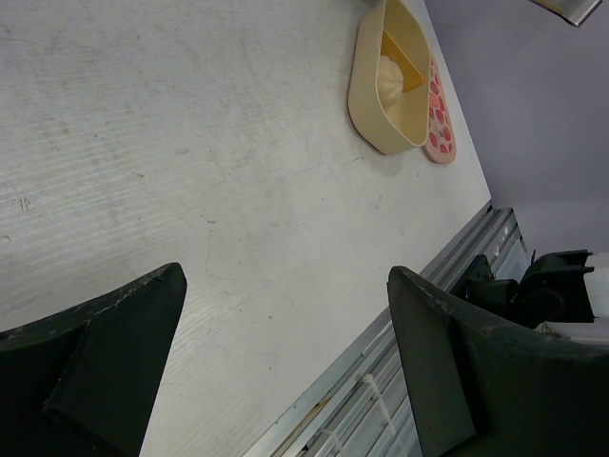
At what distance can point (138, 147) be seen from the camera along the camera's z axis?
243 millimetres

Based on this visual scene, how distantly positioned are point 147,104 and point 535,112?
0.630 metres

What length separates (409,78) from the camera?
469 millimetres

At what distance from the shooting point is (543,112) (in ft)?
2.004

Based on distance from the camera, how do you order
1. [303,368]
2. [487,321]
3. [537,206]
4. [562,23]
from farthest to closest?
[537,206] → [562,23] → [303,368] → [487,321]

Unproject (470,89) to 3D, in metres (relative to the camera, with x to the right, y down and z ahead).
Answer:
(0.308, -0.255, 0.659)

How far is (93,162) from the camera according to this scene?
0.222 metres

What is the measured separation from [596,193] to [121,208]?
2.364ft

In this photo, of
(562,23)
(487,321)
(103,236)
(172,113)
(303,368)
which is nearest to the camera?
(487,321)

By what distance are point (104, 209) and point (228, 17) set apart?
0.662 feet

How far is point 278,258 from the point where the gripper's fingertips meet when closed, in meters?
0.158

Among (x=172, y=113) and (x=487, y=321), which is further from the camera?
(x=172, y=113)

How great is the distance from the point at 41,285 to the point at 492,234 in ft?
2.120

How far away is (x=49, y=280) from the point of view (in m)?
0.197

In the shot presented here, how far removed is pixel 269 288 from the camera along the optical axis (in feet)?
0.969

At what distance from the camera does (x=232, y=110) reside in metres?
0.301

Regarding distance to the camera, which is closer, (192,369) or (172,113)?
(192,369)

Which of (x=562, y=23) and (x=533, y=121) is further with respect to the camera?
(x=533, y=121)

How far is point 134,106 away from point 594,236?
29.30 inches

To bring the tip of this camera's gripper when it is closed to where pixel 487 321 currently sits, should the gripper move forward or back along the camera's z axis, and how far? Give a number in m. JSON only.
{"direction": "back", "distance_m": 0.061}

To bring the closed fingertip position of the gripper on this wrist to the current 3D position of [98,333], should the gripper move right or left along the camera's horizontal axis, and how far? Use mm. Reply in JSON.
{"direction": "left", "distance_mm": 42}

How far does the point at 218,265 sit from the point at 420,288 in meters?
0.180

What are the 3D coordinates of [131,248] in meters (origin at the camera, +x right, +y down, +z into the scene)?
(-0.102, 0.010, 0.229)

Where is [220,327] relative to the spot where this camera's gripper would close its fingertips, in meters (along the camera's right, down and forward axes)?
(-0.048, 0.049, 0.111)

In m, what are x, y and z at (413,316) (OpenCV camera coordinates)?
(0.036, 0.026, 0.117)

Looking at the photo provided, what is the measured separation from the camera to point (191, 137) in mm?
271

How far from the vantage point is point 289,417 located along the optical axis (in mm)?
291
